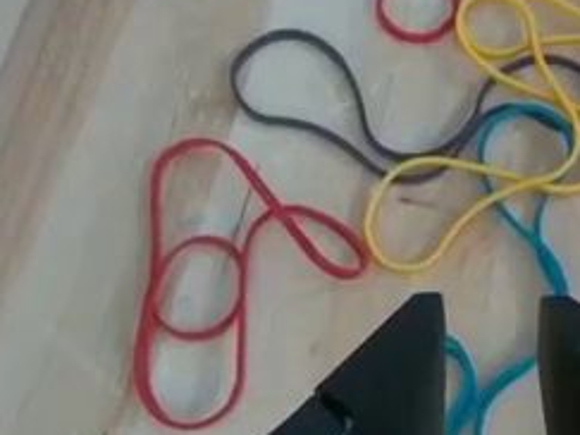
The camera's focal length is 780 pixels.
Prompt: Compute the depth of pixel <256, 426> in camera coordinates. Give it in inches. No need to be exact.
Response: 9 in

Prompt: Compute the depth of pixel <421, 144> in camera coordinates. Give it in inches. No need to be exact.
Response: 10 in

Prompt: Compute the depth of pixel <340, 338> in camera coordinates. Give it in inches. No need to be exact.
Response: 9 in

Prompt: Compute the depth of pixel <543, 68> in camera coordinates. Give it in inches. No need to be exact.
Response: 10 in

